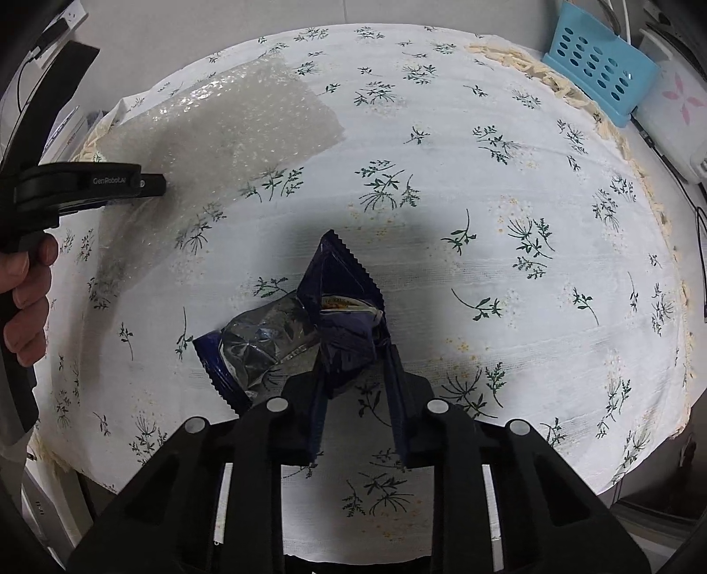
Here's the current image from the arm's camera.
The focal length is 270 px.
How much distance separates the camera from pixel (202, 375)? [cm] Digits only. 13.1
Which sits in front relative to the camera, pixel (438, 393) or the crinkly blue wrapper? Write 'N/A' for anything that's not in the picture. crinkly blue wrapper
